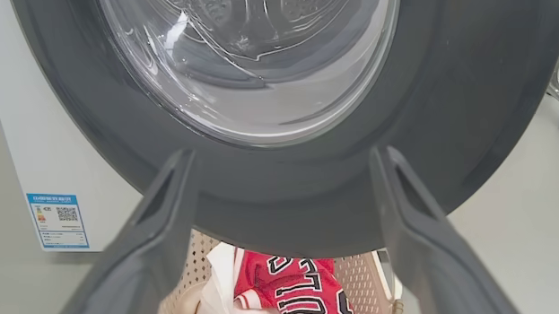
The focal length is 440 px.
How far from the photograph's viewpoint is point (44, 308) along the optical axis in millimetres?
570

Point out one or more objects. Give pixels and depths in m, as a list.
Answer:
- clothes (305, 300): 0.533 m

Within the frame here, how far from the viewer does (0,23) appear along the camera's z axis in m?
0.48

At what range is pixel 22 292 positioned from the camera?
22.85 inches

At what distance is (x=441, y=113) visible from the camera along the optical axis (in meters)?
0.28

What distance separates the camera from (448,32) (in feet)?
0.85

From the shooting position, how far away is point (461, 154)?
0.28 metres

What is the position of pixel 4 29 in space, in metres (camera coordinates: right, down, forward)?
(-0.318, -0.148, 0.486)

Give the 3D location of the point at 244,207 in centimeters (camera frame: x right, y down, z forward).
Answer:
(-3.1, 4.6, 40.5)

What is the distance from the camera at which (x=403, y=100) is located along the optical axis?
0.29 m

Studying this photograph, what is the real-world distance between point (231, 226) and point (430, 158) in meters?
0.21

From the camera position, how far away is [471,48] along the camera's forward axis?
0.831ft

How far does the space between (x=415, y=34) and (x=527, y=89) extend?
73mm
